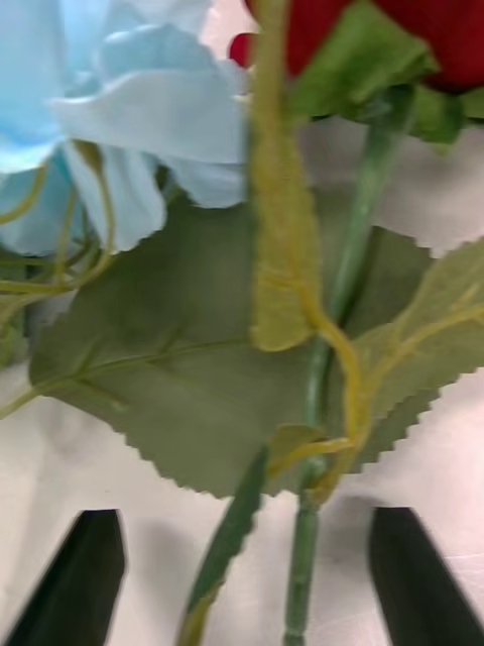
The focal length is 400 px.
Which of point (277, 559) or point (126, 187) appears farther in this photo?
point (277, 559)

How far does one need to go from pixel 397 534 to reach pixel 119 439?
7.9 cm

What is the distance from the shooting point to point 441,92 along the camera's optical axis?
0.097 metres

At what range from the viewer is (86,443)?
0.400 feet

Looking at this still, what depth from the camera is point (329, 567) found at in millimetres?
105

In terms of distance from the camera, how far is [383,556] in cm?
9.4

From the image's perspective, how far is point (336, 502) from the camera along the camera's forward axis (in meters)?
0.105

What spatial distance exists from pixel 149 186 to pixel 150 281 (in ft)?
0.148

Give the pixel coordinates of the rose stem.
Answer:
(303, 545)

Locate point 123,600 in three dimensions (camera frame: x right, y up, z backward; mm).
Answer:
(-34, -83, -118)

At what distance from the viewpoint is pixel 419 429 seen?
101mm

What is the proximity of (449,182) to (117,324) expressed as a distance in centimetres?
9.6

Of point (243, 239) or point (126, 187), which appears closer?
point (126, 187)

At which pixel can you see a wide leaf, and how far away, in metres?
(170,372), 0.114 metres

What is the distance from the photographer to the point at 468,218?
0.099 meters

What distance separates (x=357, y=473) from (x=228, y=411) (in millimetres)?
38

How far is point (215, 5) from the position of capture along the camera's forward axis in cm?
11.5

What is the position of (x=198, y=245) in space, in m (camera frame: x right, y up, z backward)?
(-0.011, 0.022, -0.113)

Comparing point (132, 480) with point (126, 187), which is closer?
point (126, 187)
